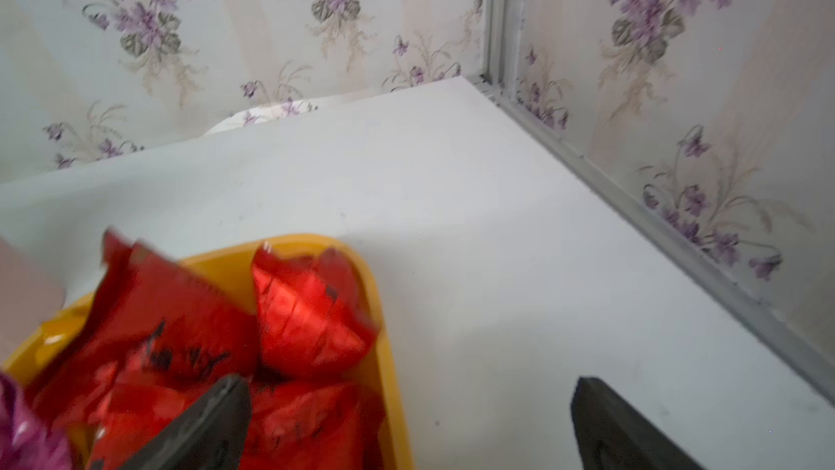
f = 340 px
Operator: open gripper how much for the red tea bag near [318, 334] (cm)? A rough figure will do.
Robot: 4 cm or so.
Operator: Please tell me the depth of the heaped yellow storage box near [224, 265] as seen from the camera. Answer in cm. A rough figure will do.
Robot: Somewhere near 16 cm.
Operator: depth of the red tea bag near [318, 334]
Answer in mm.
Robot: Close to 129 mm.
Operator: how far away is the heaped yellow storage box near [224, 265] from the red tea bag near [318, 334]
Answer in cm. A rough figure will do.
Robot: Roughly 7 cm.
